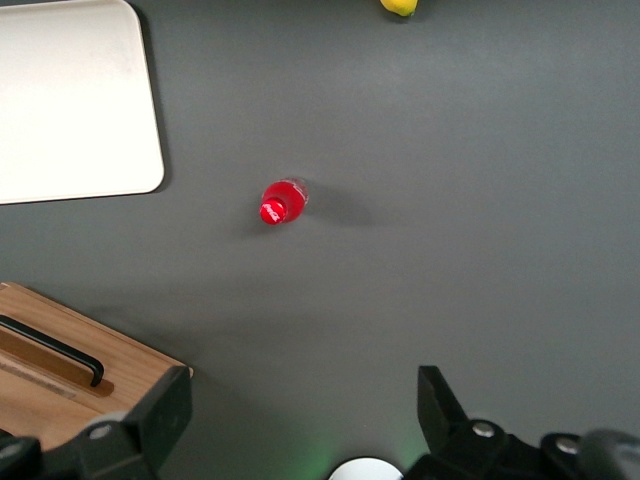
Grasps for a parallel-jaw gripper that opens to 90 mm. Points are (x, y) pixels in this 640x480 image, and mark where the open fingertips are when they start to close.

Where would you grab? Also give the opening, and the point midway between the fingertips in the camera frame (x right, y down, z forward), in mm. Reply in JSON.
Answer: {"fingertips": [[263, 189], [296, 221]], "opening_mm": 55, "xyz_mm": [-53, -42, 465]}

